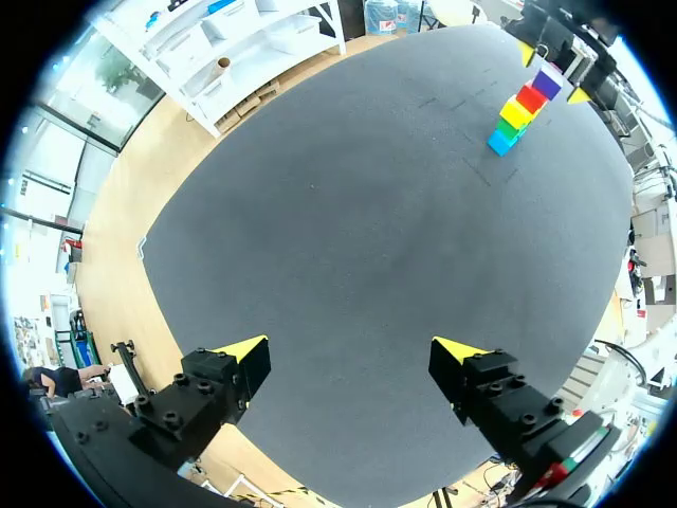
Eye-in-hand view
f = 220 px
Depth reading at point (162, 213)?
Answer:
29.4 cm
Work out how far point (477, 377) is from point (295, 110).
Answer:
37.1 cm
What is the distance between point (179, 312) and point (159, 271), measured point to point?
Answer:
8.9 cm
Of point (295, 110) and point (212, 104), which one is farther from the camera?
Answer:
point (212, 104)
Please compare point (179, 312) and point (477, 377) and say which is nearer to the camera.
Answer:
point (477, 377)
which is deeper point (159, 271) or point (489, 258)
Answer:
point (159, 271)
